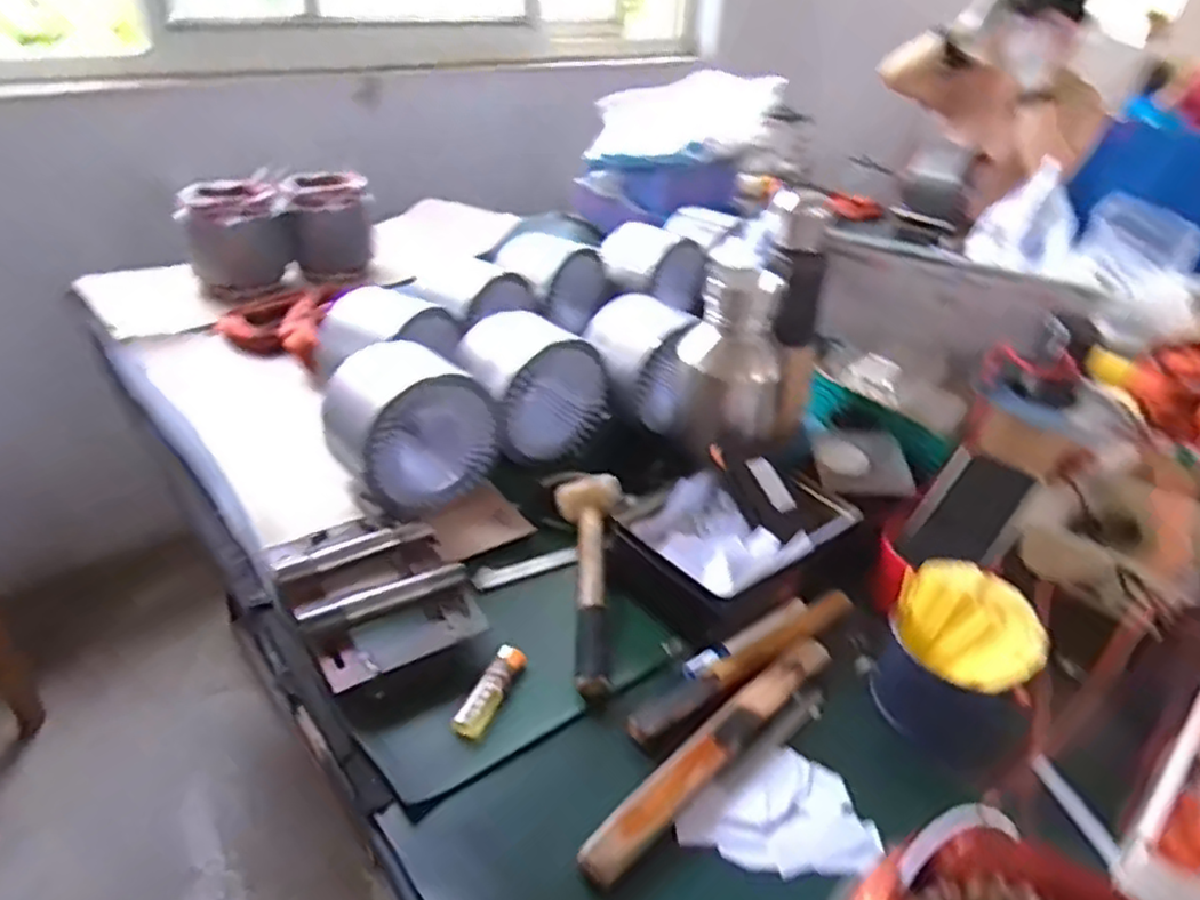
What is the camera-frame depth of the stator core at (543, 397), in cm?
91.1
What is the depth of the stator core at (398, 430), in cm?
82.5
